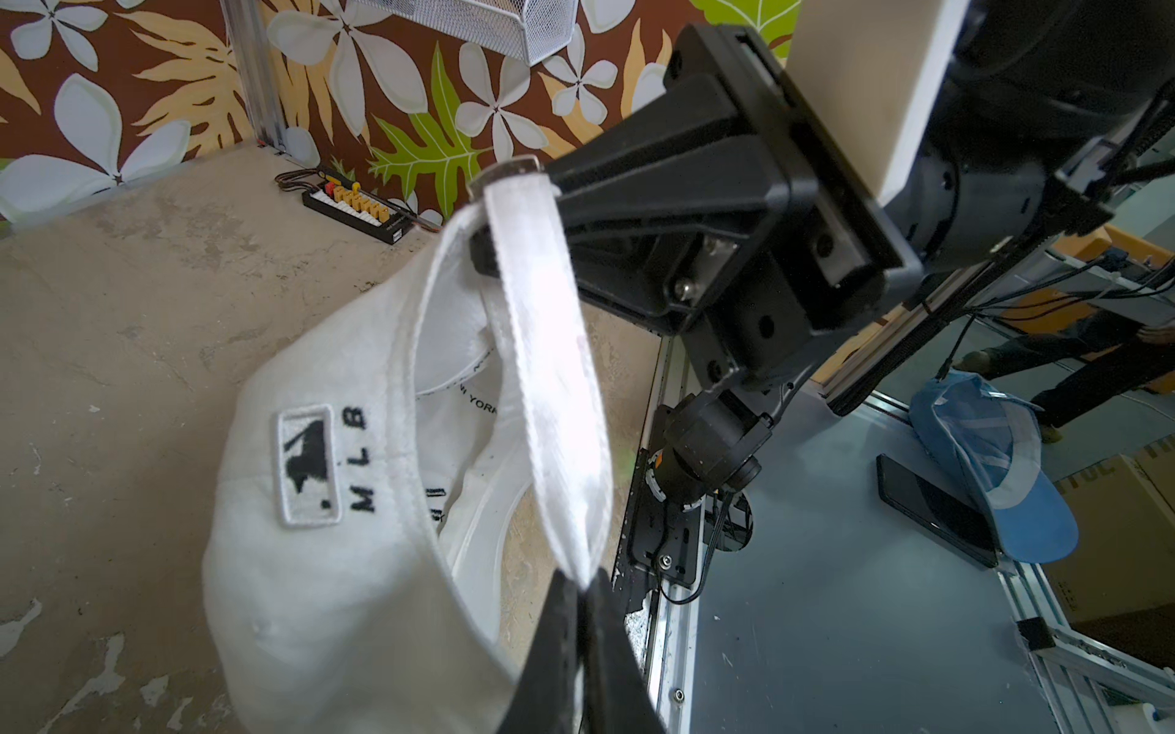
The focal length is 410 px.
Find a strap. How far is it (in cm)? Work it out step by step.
Pixel: (546, 356)
Edge pixels: (520, 173), (591, 579)
Apparent size = √((591 − 520)² + (579 − 173)²) = 412 px
Actual size ≈ 8.8 cm
Depth = focal length × actual size ÷ apparent size = 410 × 8.8 ÷ 412 = 8.8 cm
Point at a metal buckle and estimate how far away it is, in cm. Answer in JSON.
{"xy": [508, 170], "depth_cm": 10.3}
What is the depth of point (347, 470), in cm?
10.2
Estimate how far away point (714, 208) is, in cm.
10.3
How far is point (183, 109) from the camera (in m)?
0.577
